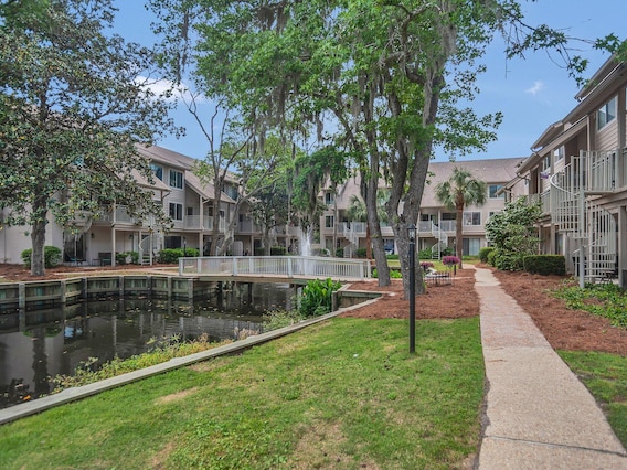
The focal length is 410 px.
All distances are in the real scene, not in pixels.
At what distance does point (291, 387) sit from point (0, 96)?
15.8 metres

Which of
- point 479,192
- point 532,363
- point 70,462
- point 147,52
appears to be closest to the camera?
point 70,462

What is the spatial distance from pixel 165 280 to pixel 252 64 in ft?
45.1

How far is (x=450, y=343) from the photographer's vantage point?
6.31 metres

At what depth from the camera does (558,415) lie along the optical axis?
362 cm

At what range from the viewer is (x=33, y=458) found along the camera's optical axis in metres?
3.43

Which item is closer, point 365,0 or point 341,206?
point 365,0

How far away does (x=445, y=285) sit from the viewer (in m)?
14.5

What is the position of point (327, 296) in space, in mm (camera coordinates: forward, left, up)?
(13222, -452, -1993)

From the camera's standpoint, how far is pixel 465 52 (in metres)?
12.4

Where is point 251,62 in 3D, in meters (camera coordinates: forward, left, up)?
(10.71, 1.64, 4.55)

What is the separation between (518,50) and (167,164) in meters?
26.7

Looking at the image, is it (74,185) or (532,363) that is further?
(74,185)

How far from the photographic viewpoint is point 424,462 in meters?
3.02

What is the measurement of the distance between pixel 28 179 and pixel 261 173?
1648cm

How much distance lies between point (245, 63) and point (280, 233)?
33.4m

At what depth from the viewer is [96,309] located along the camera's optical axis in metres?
17.4

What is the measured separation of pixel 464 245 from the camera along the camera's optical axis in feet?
126

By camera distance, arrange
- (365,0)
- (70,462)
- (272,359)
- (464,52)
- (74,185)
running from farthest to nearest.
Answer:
(74,185) > (464,52) > (365,0) > (272,359) > (70,462)

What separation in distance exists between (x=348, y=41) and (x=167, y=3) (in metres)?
9.28

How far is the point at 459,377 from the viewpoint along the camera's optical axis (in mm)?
4719

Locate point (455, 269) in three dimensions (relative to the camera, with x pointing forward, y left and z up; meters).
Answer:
(19.27, -6.76, -1.65)

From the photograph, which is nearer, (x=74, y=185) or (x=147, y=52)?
(x=74, y=185)
